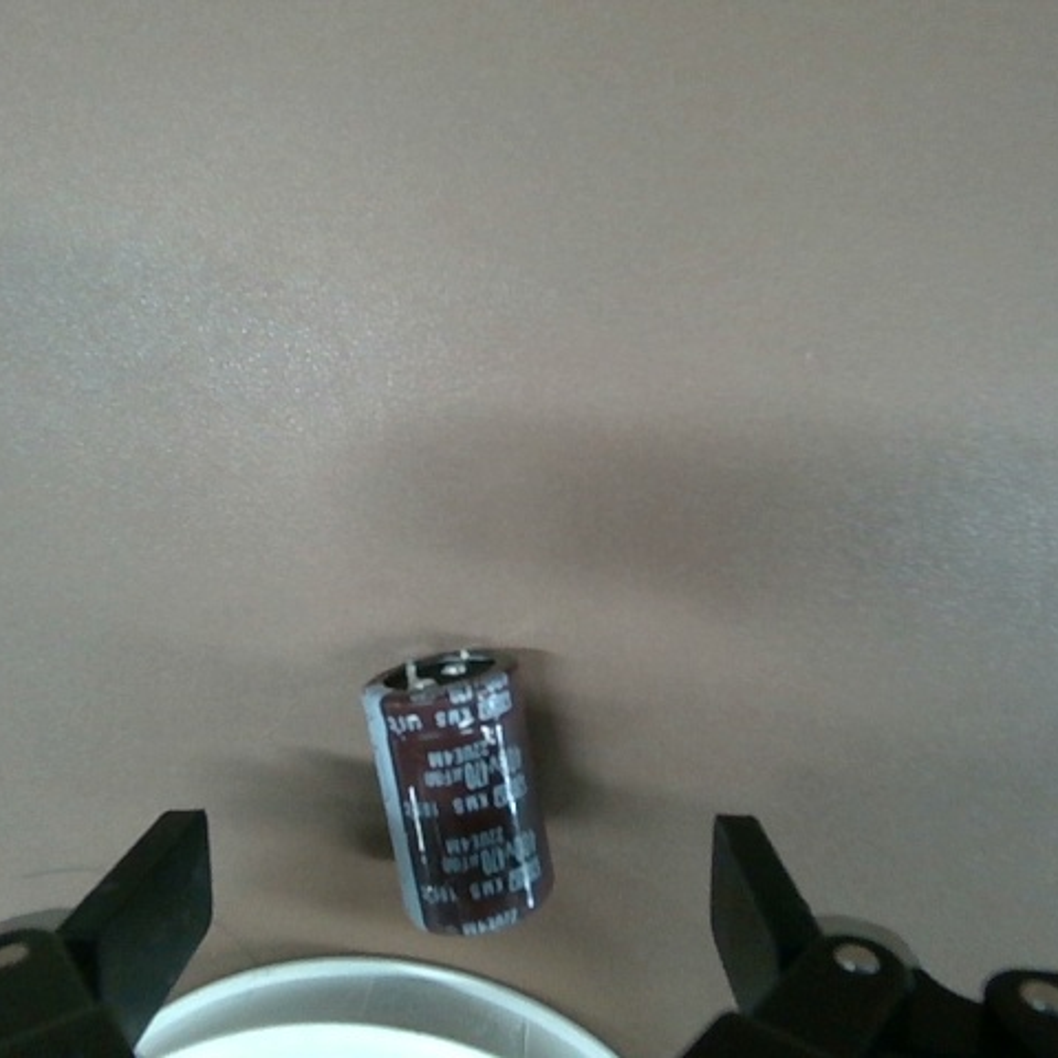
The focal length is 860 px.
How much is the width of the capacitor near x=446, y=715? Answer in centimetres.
~2.7 cm.
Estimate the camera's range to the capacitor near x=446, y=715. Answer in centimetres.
~15.0 cm.
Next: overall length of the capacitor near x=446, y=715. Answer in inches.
~2.1 in.
